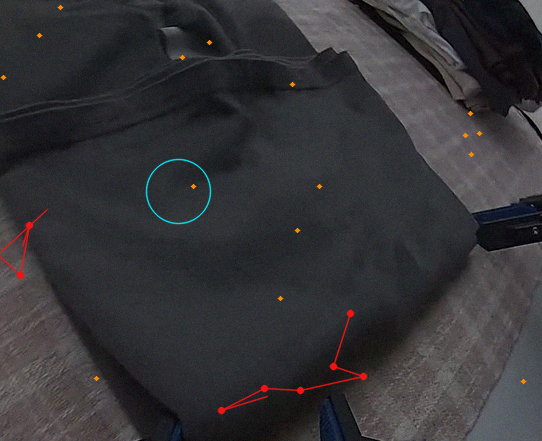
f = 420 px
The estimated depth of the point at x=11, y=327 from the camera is 14.6 centimeters.
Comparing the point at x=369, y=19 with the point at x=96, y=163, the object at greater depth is the point at x=369, y=19.
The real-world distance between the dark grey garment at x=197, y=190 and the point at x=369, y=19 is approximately 46.3 centimeters.
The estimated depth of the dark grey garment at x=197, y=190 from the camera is 19.6 centimeters.
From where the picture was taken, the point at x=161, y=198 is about 18.6 centimeters away.
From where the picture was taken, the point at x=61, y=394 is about 14.1 centimeters away.
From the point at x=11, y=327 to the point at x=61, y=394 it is 3.6 centimeters.
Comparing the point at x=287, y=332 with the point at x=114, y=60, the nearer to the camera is the point at x=287, y=332.
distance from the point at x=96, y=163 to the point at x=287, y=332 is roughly 11.9 centimeters
